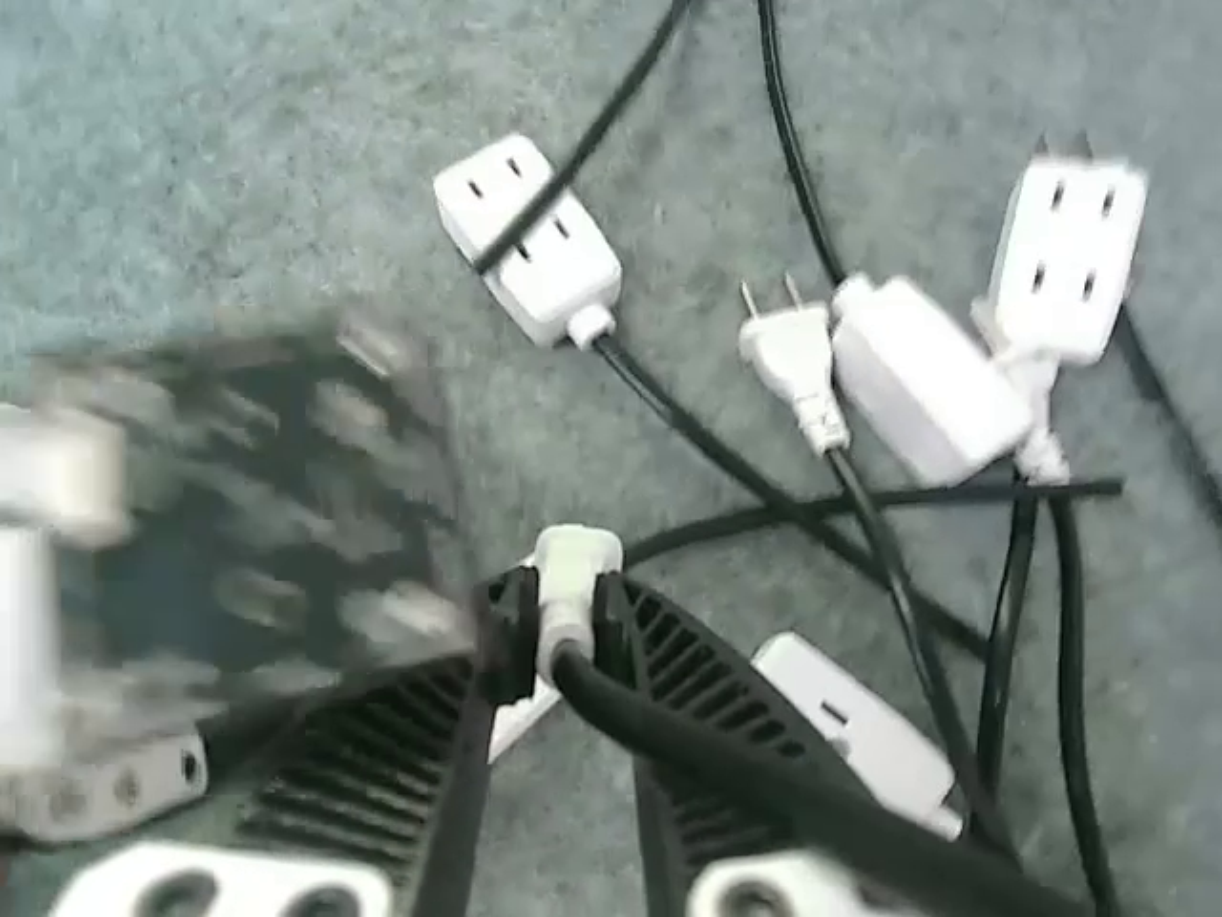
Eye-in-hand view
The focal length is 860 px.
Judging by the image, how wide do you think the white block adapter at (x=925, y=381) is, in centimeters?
3.2
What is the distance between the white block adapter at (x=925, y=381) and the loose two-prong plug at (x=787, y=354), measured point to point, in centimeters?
3.4
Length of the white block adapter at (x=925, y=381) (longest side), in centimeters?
5.5
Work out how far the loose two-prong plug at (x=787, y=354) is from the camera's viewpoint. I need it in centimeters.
22.0
